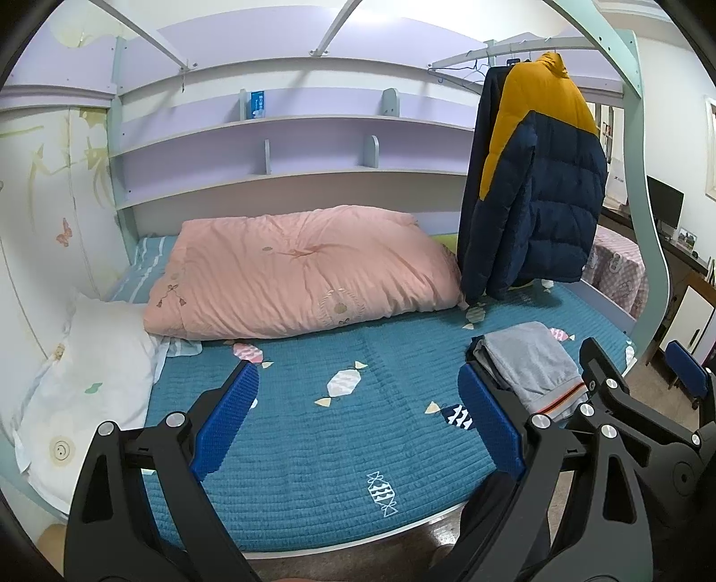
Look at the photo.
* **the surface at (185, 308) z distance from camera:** 654 millimeters.
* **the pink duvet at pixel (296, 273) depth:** 764 millimeters.
